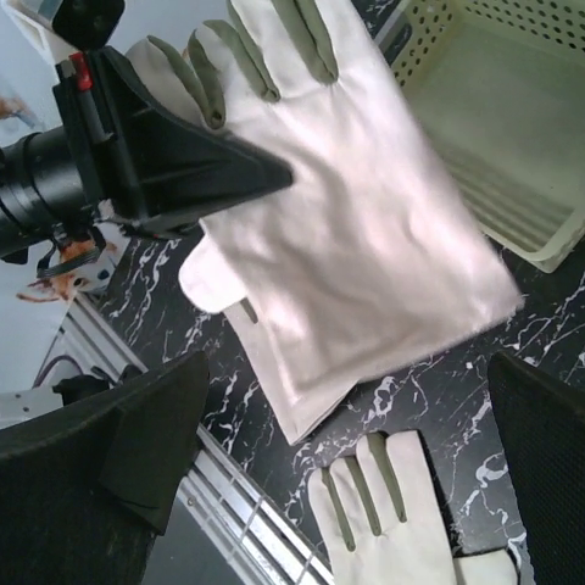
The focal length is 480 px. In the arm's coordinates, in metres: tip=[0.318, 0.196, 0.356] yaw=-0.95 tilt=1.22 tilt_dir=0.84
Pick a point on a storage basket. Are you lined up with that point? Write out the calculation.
Storage basket: pixel (527, 109)
Spot straight below the gripper: (539, 414)
Gap right in the image ≈ 0.022 m (as if seen from straight overhead; perspective puts the point's pixel left of the landing spot)
Gap up in the image ≈ 0.300 m
Image right, in the arm's axes = (cos(yaw), sin(yaw)) = (cos(-0.95), sin(-0.95)) = (0.582, -0.813)
Image up, in the arm's axes = (-sin(yaw), cos(yaw)) = (0.813, 0.582)
Move = gap right * image right + gap up * image up = 0.022 * (0.582, -0.813) + 0.300 * (0.813, 0.582) = (0.257, 0.157) m
Target = tip + move = (0.318, 0.196) + (0.257, 0.157) = (0.575, 0.353) m
Length of the move = sqrt(0.257^2 + 0.157^2) = 0.301 m
Lined up (within 0.02 m)? 0.301 >= 0.02, so no
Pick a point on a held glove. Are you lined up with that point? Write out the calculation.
Held glove: pixel (356, 230)
Spot straight below the gripper: (539, 414)
Gap right in the image ≈ -0.042 m
Gap up in the image ≈ 0.084 m
Image right, in the arm's axes = (cos(yaw), sin(yaw)) = (cos(-0.95), sin(-0.95)) = (0.582, -0.813)
Image up, in the arm's axes = (-sin(yaw), cos(yaw)) = (0.813, 0.582)
Move = gap right * image right + gap up * image up = -0.042 * (0.582, -0.813) + 0.084 * (0.813, 0.582) = (0.044, 0.083) m
Target = tip + move = (0.318, 0.196) + (0.044, 0.083) = (0.362, 0.279) m
Length of the move = sqrt(0.044^2 + 0.083^2) = 0.094 m
Lined up (within 0.02 m)? 0.094 >= 0.02, so no
